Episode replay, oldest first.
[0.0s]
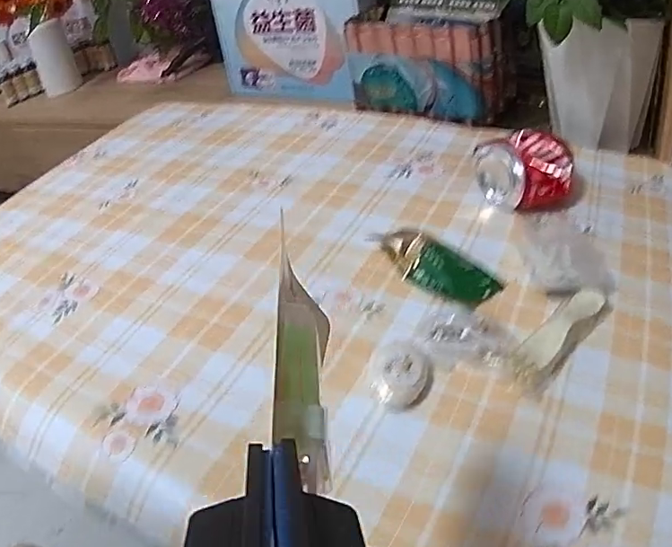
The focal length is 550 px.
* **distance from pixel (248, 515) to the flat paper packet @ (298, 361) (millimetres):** 63
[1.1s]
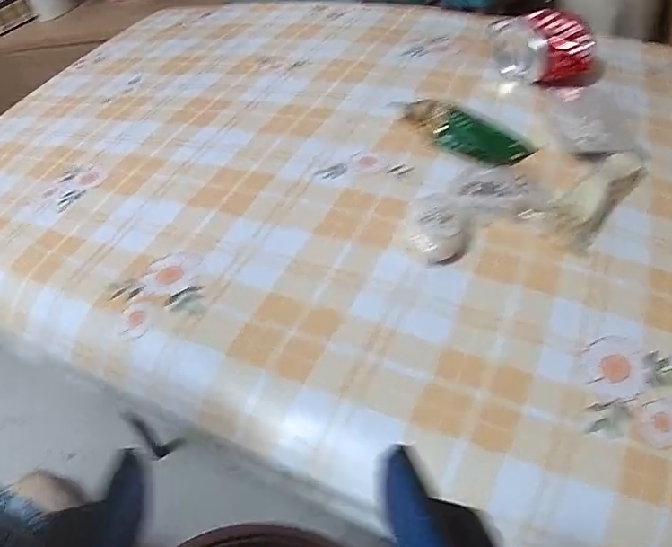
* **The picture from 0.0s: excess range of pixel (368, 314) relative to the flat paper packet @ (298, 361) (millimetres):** 262
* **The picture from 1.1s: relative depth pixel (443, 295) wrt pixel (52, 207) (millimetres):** -117
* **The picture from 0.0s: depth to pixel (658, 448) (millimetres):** 293
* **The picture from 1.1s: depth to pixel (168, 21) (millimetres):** 760
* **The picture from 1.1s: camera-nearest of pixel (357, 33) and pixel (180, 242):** pixel (180, 242)
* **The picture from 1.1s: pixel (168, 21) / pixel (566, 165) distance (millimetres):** 642
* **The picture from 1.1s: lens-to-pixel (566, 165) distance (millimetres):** 383
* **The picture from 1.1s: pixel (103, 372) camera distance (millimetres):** 307
